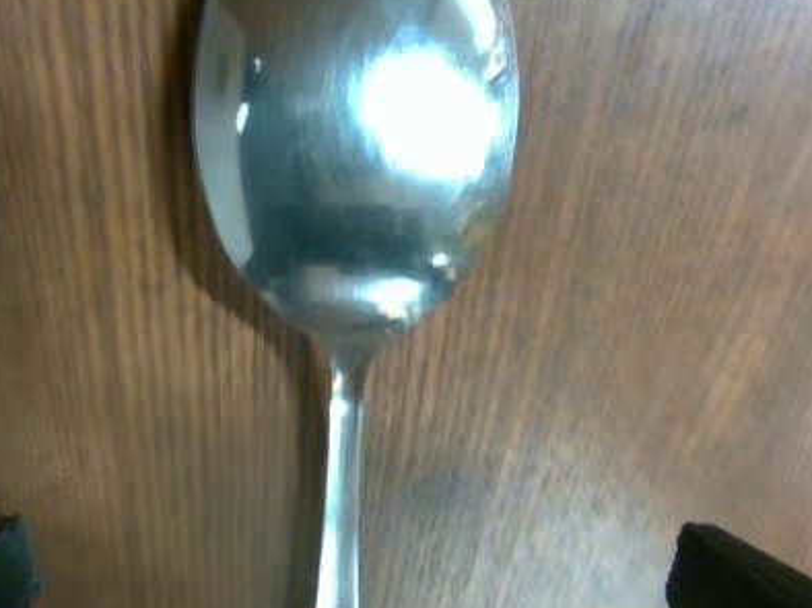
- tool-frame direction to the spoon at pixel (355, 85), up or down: Up.
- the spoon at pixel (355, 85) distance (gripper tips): 63mm.
